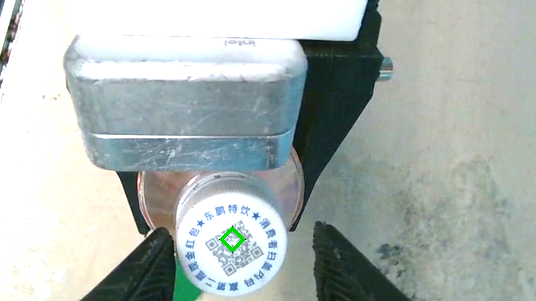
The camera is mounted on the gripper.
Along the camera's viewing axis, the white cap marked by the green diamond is 3.6 in out.
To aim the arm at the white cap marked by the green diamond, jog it 0.1 in to the left and 0.2 in up.
